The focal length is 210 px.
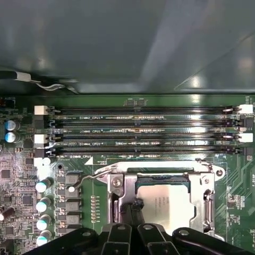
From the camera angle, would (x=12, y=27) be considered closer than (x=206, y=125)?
Yes

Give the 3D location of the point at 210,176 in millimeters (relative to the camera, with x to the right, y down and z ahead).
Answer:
(65, 38, 166)

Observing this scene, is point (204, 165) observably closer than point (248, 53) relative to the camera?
No

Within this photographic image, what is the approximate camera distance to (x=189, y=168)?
0.167 meters

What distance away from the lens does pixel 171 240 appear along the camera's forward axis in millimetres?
106

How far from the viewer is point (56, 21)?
0.063 metres

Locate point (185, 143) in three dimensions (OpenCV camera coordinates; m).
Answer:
(0.046, 0.013, 0.168)

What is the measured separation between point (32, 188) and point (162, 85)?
5.02 inches

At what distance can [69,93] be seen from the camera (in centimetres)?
16.6

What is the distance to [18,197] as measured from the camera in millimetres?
164

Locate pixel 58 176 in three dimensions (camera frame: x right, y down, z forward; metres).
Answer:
(-0.055, 0.039, 0.165)

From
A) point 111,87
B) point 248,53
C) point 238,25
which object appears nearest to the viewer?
point 238,25

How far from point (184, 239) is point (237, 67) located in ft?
0.291

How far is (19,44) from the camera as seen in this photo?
0.080 meters

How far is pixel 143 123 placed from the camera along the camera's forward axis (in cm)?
16.7

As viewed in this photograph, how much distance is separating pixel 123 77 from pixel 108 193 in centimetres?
8.9

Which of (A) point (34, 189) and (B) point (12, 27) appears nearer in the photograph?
(B) point (12, 27)

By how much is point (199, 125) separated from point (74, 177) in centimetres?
10.6

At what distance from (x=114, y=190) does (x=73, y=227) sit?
0.144 ft

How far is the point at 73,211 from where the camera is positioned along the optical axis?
162 mm

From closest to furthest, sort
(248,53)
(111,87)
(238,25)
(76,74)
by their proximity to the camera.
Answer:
(238,25) → (248,53) → (76,74) → (111,87)

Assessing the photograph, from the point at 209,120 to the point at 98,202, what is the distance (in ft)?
0.361

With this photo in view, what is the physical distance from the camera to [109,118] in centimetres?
16.6
